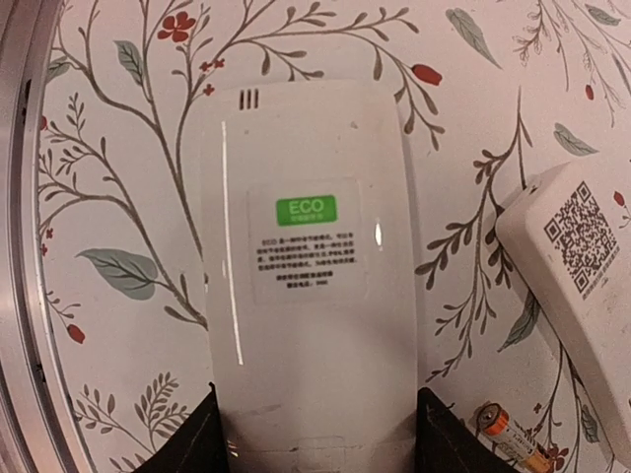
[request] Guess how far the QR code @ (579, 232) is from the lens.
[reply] About 81 mm.
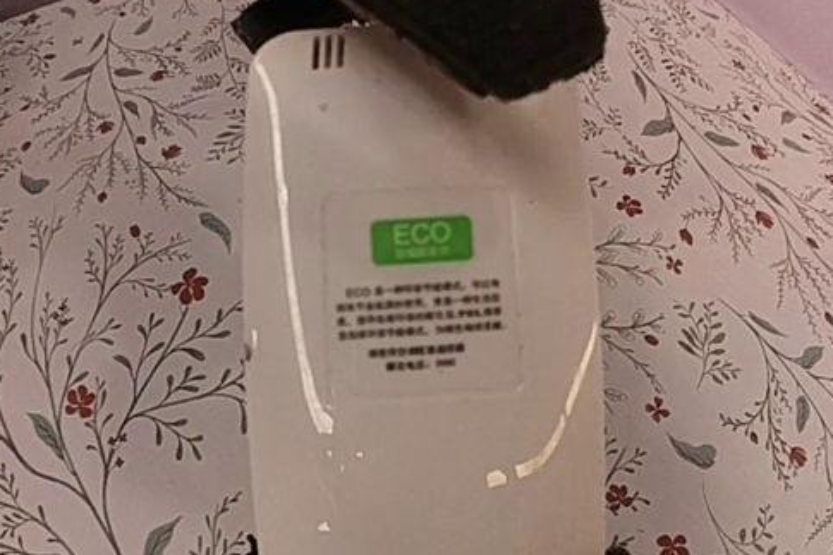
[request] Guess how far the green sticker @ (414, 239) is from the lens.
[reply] About 86 mm.
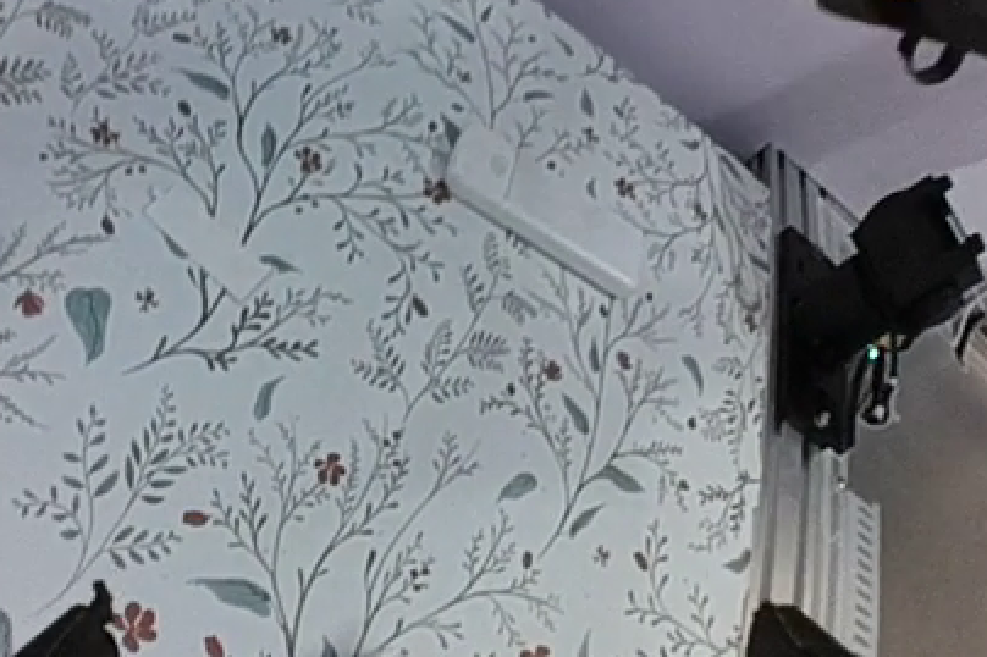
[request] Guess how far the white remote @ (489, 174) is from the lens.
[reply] About 461 mm.
